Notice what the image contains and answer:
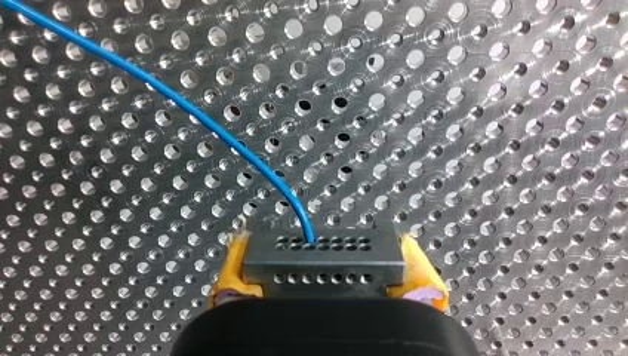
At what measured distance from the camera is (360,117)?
24.1 centimetres

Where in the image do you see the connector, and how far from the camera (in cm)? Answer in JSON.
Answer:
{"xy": [326, 257], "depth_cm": 11.2}

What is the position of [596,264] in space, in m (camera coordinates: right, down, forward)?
(0.166, 0.044, 0.266)

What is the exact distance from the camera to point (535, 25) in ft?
0.70

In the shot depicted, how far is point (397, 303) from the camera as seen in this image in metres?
0.08

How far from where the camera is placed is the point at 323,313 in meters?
0.08

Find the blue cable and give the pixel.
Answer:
[184, 104]

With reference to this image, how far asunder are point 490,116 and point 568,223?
0.264ft

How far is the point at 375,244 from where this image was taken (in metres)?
0.12

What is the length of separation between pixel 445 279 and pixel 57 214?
252 millimetres

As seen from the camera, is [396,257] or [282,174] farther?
[282,174]

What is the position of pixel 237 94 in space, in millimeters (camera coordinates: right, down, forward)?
(-43, -52, 243)

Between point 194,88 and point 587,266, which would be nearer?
point 194,88

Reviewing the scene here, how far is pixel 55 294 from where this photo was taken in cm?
31.9

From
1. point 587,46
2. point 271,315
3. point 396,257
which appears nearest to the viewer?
point 271,315

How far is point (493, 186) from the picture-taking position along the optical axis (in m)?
0.25

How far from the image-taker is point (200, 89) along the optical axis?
0.24 metres

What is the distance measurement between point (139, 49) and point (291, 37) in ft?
0.27

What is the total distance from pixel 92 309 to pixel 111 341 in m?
0.03
